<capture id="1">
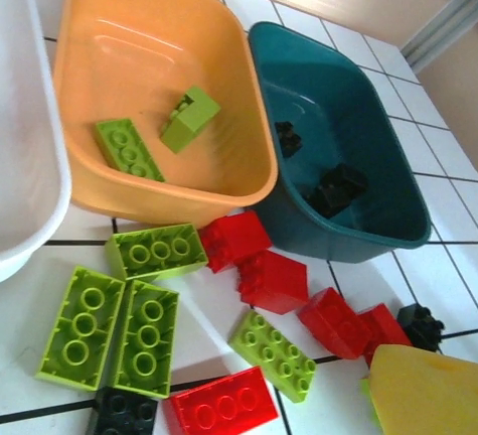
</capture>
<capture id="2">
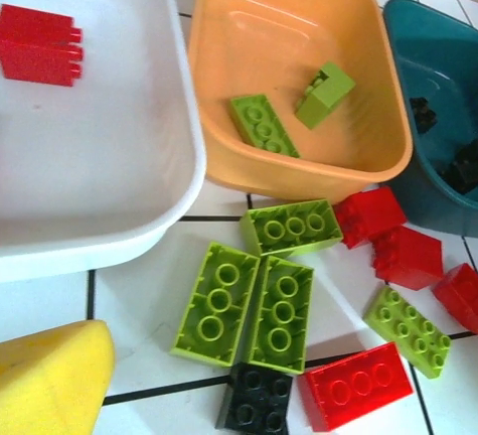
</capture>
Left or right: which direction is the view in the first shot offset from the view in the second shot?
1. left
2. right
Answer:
2
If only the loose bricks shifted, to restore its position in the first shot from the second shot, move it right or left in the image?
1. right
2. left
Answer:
2
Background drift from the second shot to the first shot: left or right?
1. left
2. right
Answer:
1
